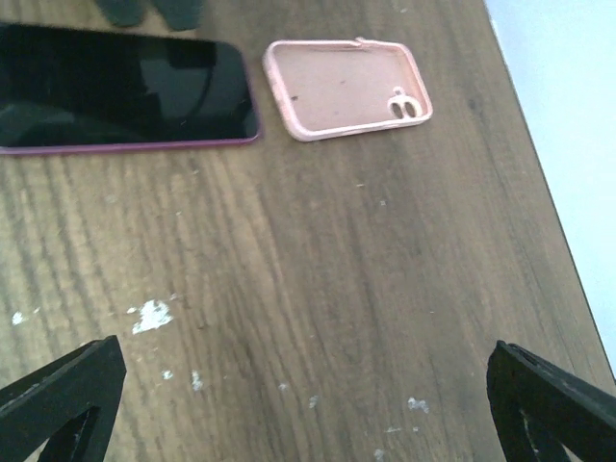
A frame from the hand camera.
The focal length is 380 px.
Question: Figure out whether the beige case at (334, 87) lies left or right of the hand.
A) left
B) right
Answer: B

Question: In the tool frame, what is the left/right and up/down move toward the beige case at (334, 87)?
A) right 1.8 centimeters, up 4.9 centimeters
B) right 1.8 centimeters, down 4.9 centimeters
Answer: A

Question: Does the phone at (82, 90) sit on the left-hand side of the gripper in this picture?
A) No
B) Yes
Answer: B

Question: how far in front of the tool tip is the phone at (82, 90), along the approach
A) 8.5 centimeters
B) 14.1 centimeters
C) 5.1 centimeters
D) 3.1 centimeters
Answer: B

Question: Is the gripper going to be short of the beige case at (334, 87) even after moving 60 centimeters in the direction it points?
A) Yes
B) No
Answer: B

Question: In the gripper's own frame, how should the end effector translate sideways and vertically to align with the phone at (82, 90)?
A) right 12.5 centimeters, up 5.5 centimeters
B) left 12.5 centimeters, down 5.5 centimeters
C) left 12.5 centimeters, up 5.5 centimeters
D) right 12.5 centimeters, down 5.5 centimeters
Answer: C

